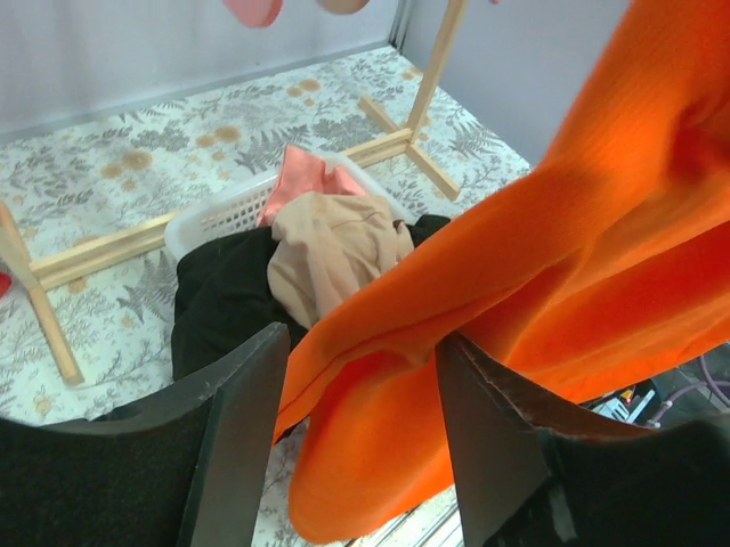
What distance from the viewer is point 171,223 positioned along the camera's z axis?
0.487 metres

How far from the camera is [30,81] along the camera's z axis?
0.629 meters

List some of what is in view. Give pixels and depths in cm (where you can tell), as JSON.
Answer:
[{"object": "white basket", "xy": [222, 222], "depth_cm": 53.9}, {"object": "tan garment", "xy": [337, 244]}, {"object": "t-shirt", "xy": [548, 252], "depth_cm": 10.4}]

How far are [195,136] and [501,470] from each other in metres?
0.756

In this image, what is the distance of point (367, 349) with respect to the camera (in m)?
0.133

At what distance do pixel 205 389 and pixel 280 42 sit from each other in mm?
906

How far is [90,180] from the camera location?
629mm

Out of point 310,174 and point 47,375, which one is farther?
point 310,174

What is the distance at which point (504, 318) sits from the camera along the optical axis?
0.129m

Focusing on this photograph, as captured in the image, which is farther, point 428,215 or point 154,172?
point 154,172

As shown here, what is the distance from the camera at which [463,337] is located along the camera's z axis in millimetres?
131

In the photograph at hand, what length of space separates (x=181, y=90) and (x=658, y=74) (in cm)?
83.8

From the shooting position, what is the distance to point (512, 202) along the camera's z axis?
0.103 m

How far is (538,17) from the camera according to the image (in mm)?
777

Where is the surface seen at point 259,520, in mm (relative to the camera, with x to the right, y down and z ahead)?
(-108, 241, 441)

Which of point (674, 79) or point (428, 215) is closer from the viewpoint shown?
point (674, 79)

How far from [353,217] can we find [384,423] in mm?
384

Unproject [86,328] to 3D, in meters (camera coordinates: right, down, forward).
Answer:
(-0.329, 0.057, 0.512)
